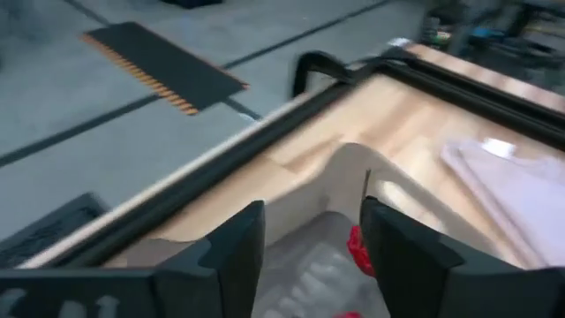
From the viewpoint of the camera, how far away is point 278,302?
0.722 feet

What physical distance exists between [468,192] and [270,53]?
220.3 cm

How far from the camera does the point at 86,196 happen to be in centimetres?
59.5

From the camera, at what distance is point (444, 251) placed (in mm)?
65

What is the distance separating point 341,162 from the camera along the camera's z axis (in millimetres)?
240

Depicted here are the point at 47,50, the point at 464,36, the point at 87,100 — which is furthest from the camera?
the point at 47,50

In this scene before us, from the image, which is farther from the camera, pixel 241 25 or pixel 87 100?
pixel 241 25

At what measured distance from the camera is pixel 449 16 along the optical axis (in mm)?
1860

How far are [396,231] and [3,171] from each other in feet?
5.964

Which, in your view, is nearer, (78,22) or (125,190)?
(125,190)

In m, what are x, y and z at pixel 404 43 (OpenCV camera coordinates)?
(0.247, -0.244, 0.588)

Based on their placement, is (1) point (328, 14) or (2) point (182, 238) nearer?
(2) point (182, 238)

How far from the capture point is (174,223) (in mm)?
261

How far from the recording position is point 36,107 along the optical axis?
163.7 centimetres

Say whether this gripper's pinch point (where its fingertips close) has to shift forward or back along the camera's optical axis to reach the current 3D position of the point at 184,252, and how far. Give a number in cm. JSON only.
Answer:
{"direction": "back", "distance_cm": 4.3}

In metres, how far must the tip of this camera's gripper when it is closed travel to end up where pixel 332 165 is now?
0.134

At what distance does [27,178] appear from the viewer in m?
1.294

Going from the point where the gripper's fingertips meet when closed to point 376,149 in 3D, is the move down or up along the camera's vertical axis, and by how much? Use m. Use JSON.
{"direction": "up", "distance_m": 0.034}

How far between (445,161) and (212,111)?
5.062ft

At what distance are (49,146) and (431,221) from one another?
1794 millimetres

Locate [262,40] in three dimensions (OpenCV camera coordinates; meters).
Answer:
(-0.196, -1.046, 2.453)

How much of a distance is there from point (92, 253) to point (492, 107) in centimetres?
52.2

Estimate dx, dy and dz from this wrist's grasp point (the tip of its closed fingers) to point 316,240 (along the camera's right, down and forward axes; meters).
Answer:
(0.018, 0.053, 0.151)

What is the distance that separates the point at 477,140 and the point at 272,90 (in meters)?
1.646

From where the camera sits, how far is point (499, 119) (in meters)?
0.416

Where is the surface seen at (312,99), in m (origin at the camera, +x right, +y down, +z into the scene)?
(0.037, -0.086, 0.396)

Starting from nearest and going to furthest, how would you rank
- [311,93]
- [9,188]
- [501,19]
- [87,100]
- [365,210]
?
1. [365,210]
2. [311,93]
3. [9,188]
4. [87,100]
5. [501,19]
